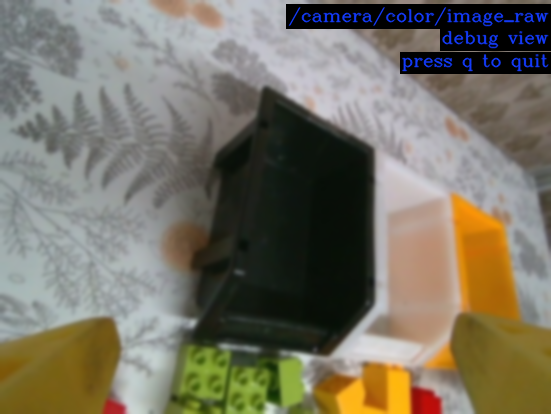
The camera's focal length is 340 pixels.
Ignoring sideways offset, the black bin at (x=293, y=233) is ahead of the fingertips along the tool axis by 20.9 cm.
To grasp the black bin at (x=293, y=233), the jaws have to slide right.
